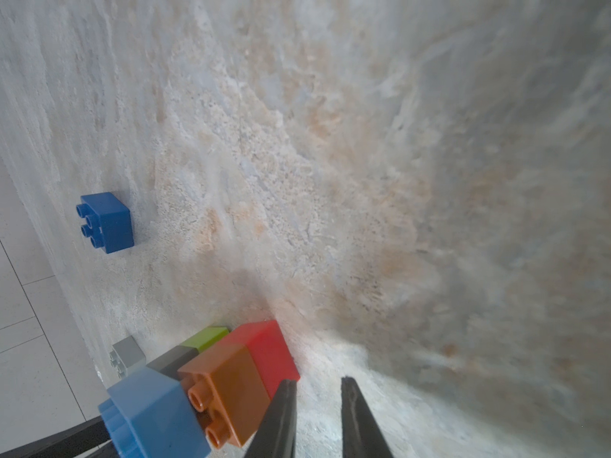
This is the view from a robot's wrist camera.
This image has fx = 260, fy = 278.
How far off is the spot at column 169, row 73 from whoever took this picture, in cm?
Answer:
Close to 12.9 centimeters.
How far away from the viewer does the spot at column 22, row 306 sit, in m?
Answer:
It's about 0.529 meters away.
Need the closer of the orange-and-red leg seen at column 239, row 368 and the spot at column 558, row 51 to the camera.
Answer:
The spot at column 558, row 51, it seems.
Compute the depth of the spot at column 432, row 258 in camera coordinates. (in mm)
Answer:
I'd estimate 75 millimeters.
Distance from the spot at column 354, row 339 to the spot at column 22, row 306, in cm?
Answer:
I'd say 72.8 centimeters.
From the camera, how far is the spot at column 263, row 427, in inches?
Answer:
It's roughly 2.6 inches from the lens.
